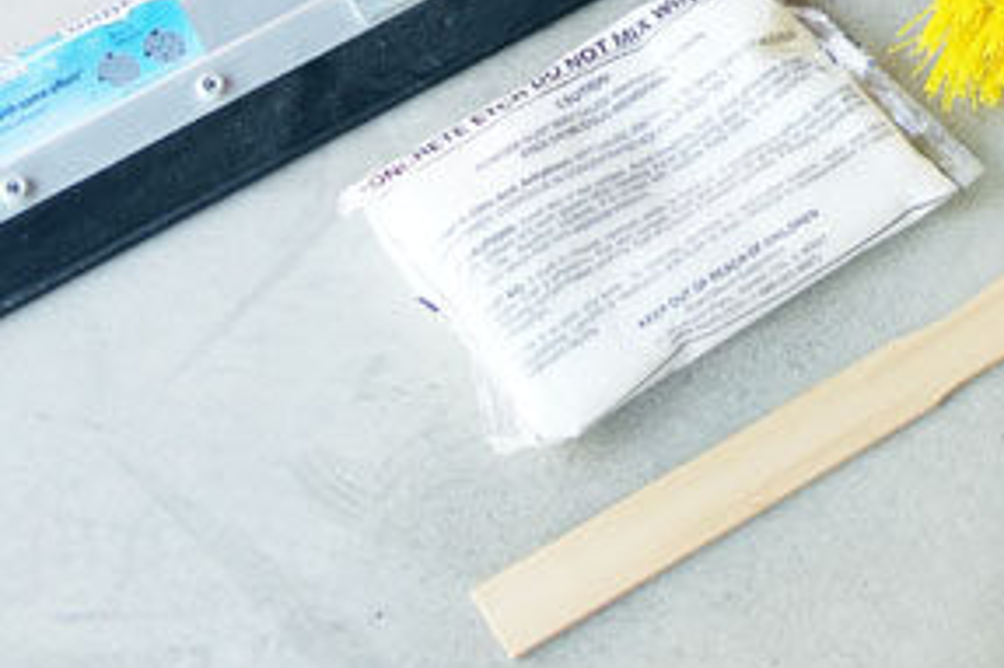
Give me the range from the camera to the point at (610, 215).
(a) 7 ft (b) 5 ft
(b) 5 ft
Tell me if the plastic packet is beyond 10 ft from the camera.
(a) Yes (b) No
(b) No
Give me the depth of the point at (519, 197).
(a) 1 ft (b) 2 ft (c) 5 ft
(c) 5 ft
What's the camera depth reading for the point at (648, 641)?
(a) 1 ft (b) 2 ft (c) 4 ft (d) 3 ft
(c) 4 ft
